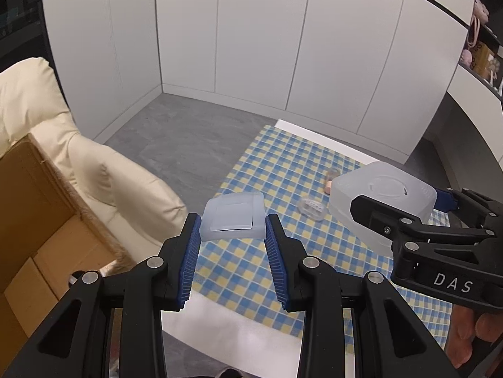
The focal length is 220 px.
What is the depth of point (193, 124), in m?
1.280
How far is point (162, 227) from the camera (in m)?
0.336
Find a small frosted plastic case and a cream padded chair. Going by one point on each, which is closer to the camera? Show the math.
Small frosted plastic case: at (232, 215), depth ≈ 12.7 cm
Cream padded chair: at (52, 123), depth ≈ 37.4 cm
Compare the depths: 12.7 < 37.4
Closer to the camera: small frosted plastic case
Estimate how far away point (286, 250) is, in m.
0.084
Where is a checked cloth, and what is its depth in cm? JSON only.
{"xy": [247, 282], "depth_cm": 29.4}
